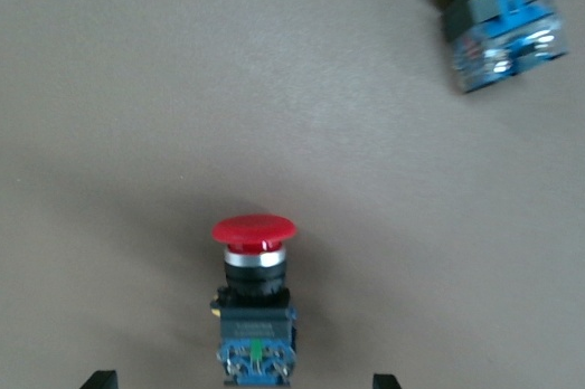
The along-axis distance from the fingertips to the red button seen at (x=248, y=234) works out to 3.2 centimeters.
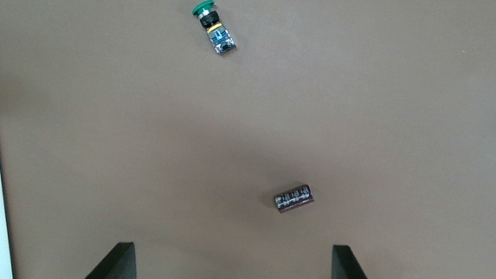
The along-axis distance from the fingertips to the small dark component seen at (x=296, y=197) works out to 38.4 centimeters.
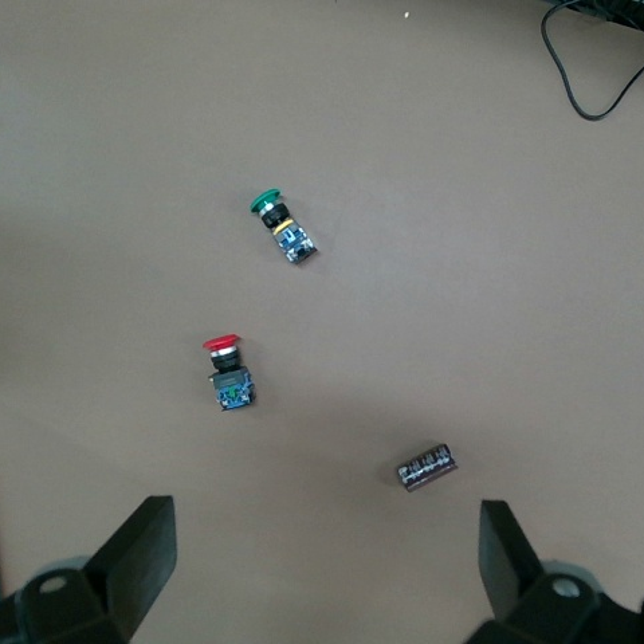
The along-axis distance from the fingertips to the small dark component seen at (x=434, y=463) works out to 38.4 centimeters.
